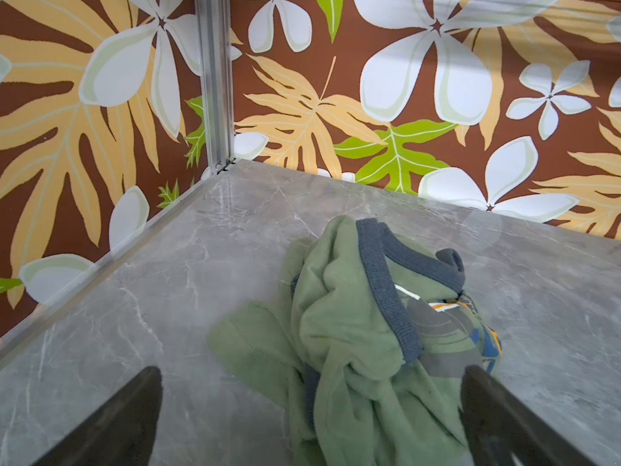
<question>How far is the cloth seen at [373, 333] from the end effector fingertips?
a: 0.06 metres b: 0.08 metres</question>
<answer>b: 0.08 metres</answer>
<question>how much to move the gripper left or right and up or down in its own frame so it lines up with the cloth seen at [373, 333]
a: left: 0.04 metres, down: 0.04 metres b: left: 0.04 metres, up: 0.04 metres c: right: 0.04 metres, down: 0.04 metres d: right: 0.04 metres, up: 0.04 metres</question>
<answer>c: right: 0.04 metres, down: 0.04 metres</answer>
